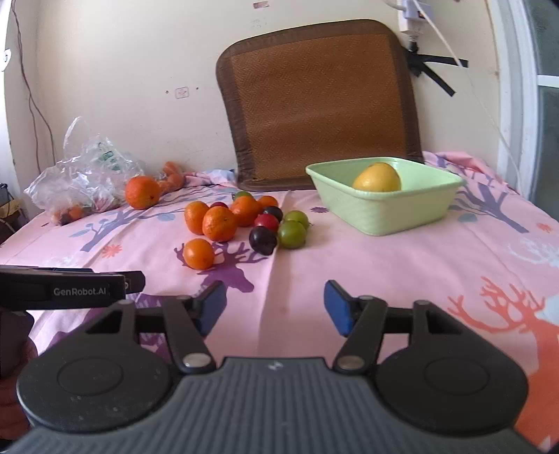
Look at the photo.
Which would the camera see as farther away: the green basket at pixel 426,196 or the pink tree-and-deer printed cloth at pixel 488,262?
The green basket sits farther back.
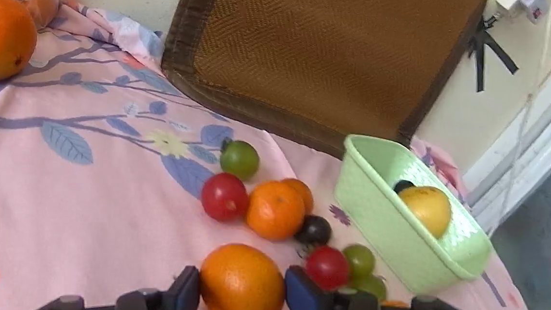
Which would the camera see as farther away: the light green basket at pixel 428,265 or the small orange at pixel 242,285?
The light green basket sits farther back.
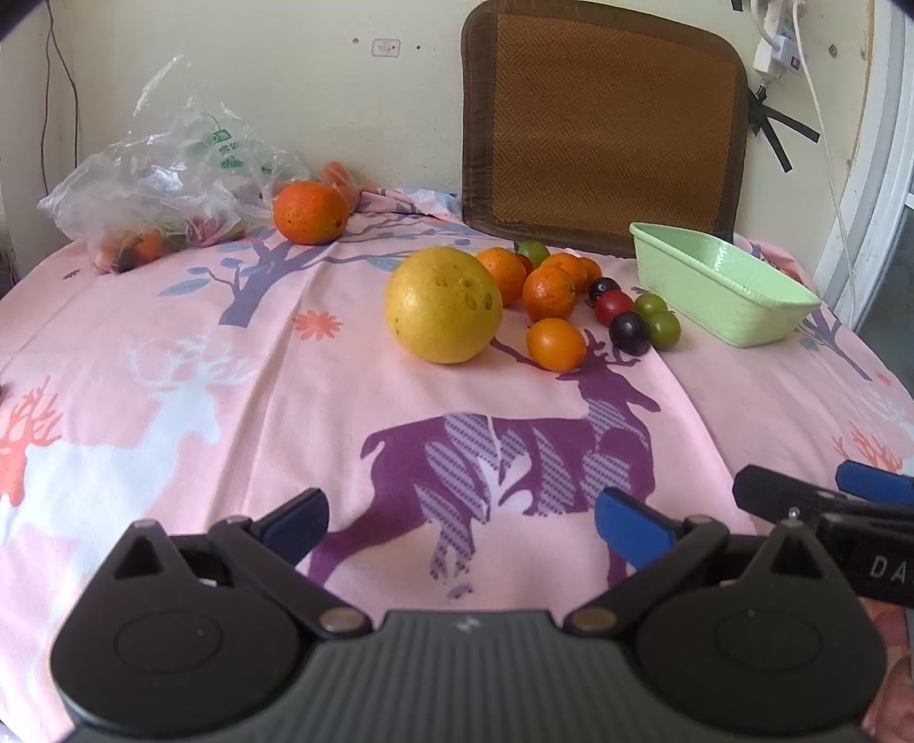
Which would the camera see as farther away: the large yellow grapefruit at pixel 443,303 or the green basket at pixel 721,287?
The green basket sits farther back.
